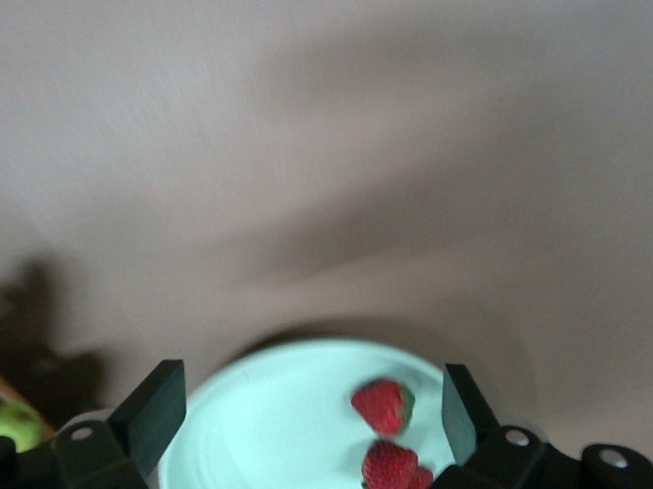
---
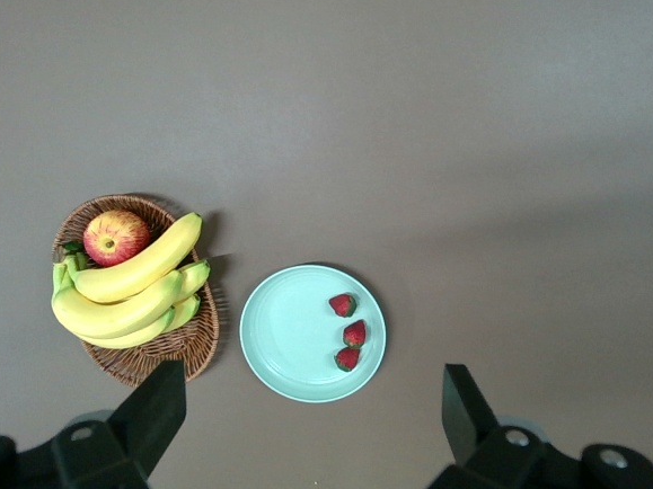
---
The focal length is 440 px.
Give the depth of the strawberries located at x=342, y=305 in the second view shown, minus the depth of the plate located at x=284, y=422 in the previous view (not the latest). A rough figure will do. 12 inches
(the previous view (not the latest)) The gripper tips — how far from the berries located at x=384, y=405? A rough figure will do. 4 inches
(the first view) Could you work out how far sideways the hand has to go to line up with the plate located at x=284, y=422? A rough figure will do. Left: 1 inch
